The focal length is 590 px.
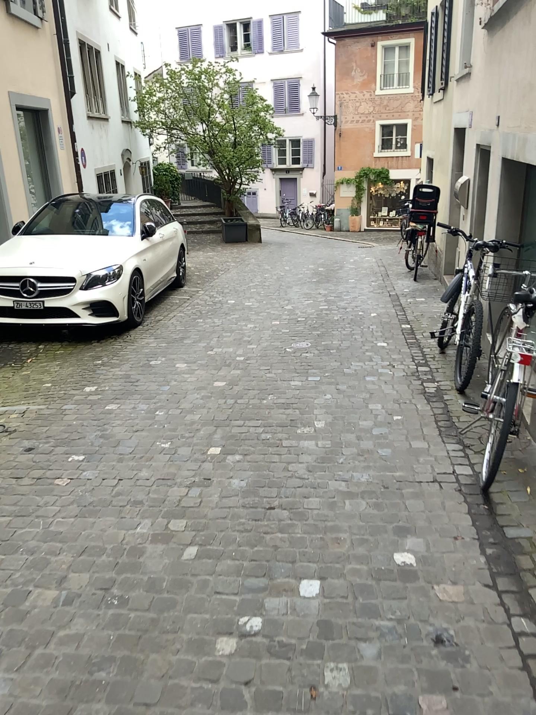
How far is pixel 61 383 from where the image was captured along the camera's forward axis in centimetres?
483

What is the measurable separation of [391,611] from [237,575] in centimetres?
60

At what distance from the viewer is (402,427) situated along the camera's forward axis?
12.0ft

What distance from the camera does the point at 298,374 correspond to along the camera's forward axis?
4.68 m

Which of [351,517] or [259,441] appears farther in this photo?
[259,441]

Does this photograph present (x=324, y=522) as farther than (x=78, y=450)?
No

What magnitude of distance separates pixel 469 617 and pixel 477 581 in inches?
8.5

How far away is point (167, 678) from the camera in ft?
6.11

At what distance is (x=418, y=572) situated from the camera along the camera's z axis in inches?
91.7

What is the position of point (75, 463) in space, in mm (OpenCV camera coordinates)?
(-1087, 647, 3365)

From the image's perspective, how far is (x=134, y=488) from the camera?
10.0 feet

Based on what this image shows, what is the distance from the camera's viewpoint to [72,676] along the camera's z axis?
74.2 inches

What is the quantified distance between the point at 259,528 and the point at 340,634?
721 mm

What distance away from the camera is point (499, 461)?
289cm

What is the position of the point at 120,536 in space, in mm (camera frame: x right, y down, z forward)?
(-654, 831, 2641)

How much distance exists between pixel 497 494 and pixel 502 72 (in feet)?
10.4

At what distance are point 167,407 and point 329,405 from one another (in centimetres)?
113

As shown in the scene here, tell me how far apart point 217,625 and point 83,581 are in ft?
2.02

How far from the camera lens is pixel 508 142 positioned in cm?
427

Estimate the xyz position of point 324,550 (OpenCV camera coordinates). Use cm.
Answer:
(24, 84, 248)
